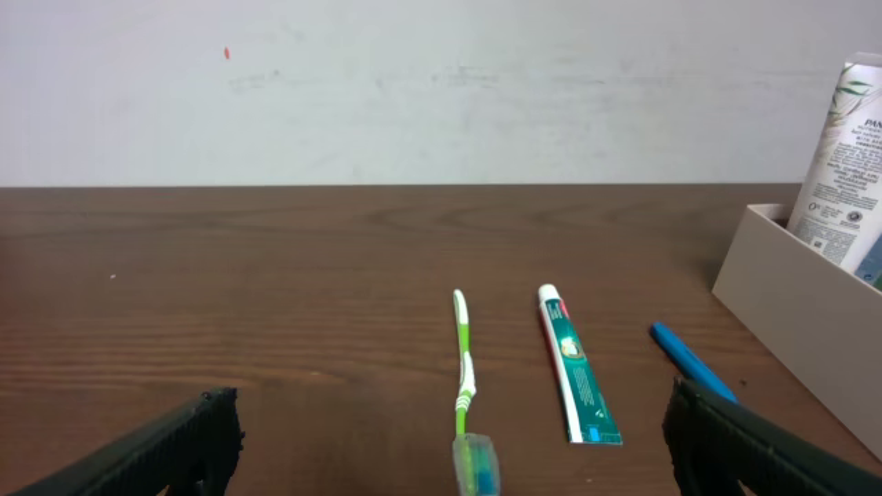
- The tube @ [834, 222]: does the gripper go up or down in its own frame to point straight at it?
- Down.
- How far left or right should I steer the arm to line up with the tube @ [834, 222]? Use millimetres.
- Right by 284 mm.
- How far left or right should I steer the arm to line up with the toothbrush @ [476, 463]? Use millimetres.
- Right by 19 mm.
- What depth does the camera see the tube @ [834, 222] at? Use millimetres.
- ~322 mm.
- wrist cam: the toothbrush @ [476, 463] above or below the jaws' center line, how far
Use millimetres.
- Down by 148 mm.
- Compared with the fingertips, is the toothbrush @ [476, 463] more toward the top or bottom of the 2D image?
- Bottom.
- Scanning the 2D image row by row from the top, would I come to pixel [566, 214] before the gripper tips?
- Yes.
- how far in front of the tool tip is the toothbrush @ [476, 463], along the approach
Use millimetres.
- ~102 mm.
